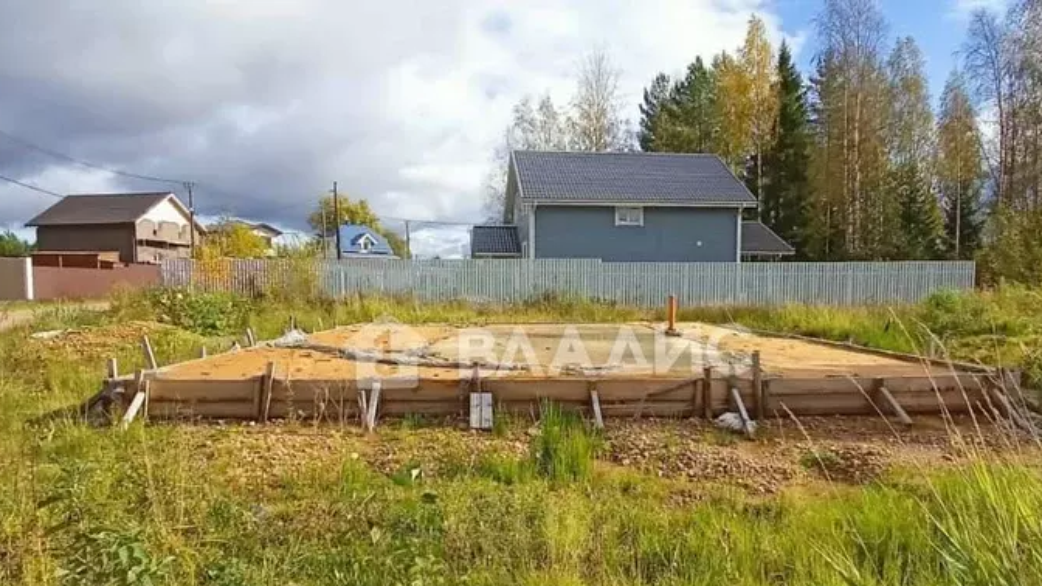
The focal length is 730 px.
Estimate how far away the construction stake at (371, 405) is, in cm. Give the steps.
Edges: (376, 380), (369, 431)
Physical size ≈ 40.0 cm
Size in pixels = √((376 - 369)² + (431 - 380)²) = 51 px
Distance from the camera = focal length · physical size / size in pixels = 730 · 40.0 / 51 = 572.5 cm
